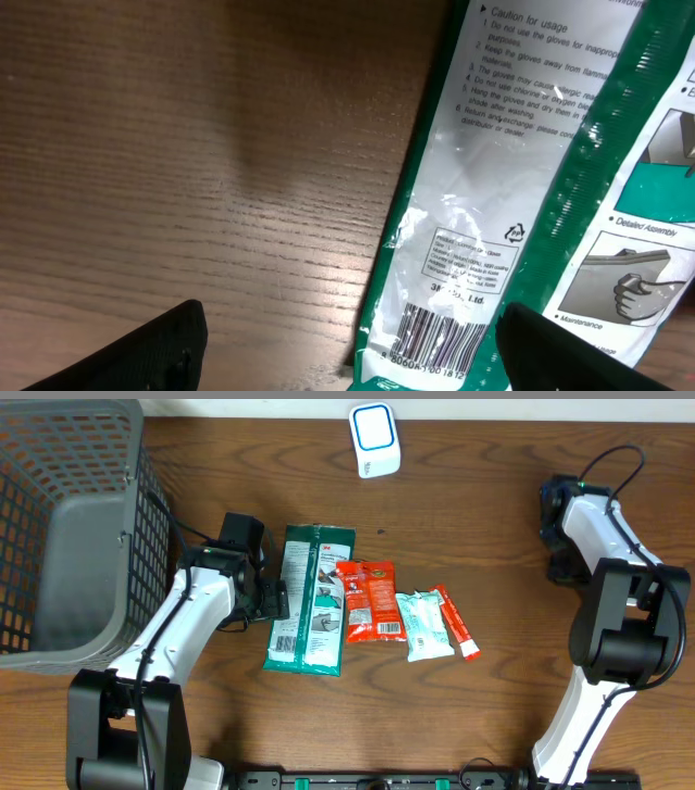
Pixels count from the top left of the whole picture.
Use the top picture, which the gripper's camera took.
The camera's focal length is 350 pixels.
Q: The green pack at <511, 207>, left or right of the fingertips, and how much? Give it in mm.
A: 61 millimetres to the right or so.
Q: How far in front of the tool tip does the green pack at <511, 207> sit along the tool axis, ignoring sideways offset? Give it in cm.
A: Approx. 4.6 centimetres.
